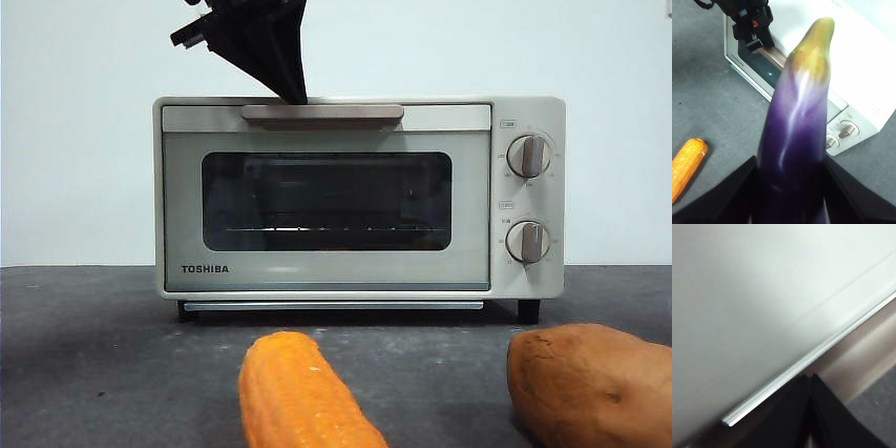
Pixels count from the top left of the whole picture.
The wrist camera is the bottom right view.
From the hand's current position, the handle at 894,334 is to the right.
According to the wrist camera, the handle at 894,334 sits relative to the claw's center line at 1.2 cm up.
